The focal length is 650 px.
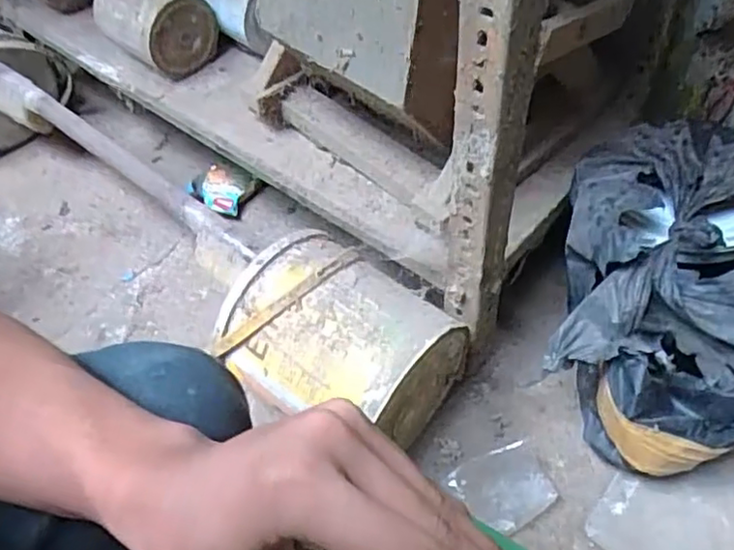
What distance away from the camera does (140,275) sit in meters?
0.866

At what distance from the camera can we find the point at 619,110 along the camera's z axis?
2.518 ft

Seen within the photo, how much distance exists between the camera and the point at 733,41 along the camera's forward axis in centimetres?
67.7

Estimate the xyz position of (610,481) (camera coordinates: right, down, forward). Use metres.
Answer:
(0.241, 0.204, 0.649)

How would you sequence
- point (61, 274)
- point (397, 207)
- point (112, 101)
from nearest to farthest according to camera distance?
point (397, 207) < point (61, 274) < point (112, 101)

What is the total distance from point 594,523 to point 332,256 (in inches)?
14.15

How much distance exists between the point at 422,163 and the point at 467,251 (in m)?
0.149

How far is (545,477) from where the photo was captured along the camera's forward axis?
0.652m

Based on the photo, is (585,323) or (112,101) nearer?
(585,323)

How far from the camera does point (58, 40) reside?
96.3 centimetres

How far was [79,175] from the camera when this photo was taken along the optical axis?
99.4cm

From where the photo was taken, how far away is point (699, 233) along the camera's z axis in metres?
0.562

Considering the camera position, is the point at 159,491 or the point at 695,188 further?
the point at 695,188

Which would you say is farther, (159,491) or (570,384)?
(570,384)

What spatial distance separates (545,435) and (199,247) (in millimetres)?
427

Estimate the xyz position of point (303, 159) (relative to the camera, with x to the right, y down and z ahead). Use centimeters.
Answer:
(-7.6, -13.8, 76.9)

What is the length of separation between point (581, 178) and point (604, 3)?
0.559 ft

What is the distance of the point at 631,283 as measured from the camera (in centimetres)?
57.6

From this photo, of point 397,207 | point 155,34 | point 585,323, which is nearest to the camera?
point 585,323

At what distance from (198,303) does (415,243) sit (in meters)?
0.324

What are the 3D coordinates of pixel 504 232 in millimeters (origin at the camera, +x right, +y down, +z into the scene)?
(126, -39, 592)

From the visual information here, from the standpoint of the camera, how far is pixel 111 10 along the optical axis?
0.835m

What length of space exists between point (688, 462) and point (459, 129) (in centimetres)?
36.5
